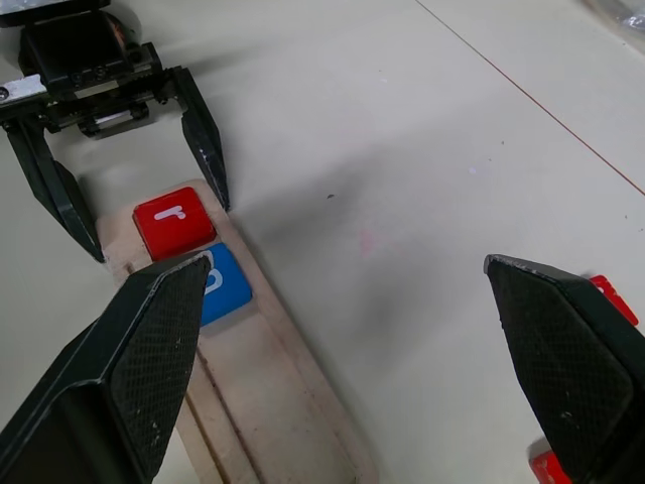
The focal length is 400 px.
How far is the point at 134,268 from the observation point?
19.2cm

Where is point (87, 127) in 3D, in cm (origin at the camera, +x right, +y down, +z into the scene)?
(-12.7, -6.3, 21.8)

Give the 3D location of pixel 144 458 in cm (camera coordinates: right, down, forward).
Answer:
(-2.9, 3.6, 6.5)

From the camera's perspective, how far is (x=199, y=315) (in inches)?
3.78

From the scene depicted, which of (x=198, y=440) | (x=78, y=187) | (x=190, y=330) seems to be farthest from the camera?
(x=78, y=187)

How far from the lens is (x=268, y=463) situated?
0.527ft

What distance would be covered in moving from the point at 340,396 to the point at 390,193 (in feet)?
0.405

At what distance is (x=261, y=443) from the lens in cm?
16.4

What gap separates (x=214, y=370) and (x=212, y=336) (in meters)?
0.016

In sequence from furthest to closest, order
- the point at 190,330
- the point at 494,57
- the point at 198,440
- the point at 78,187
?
the point at 494,57
the point at 78,187
the point at 198,440
the point at 190,330

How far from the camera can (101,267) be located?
0.632 feet

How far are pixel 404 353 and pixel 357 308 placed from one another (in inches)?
1.24

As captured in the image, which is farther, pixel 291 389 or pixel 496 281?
pixel 291 389

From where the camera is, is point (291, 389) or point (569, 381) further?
point (291, 389)

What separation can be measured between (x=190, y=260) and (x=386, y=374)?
12.7cm

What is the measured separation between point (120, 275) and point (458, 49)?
30.8 cm

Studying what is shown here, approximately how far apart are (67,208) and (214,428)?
0.123m

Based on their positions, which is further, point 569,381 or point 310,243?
point 310,243

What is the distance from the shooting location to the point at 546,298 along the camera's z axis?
7.5 centimetres

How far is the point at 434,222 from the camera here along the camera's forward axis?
0.771 feet

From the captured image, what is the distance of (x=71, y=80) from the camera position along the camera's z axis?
0.177 meters

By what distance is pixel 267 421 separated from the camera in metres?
0.168

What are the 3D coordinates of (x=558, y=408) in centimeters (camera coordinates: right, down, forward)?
(4.5, 3.1, 7.3)
